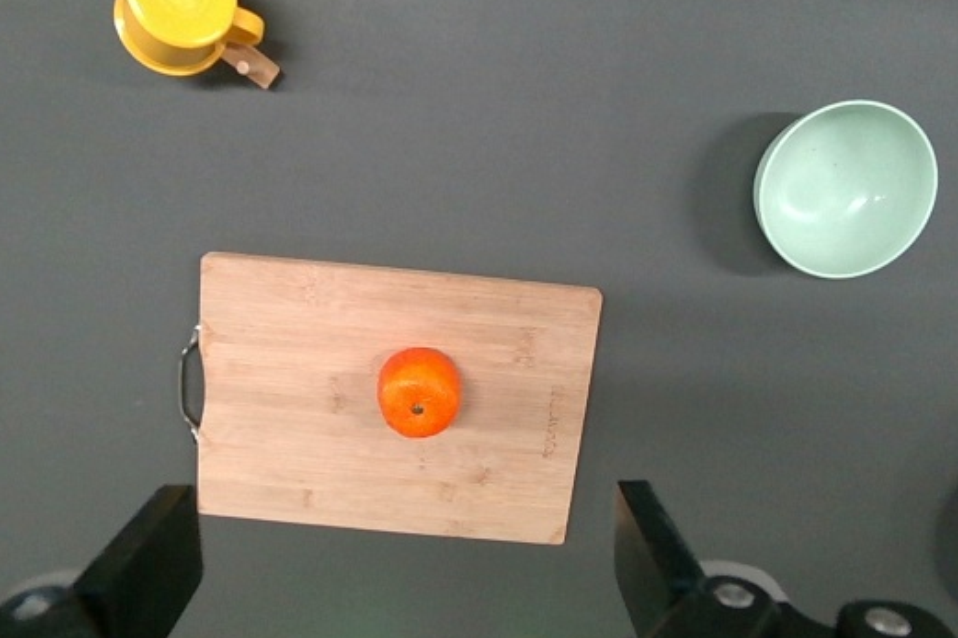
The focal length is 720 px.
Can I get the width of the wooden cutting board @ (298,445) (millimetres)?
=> about 327 mm
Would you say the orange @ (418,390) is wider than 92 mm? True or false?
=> false
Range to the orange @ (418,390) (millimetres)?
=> about 551 mm
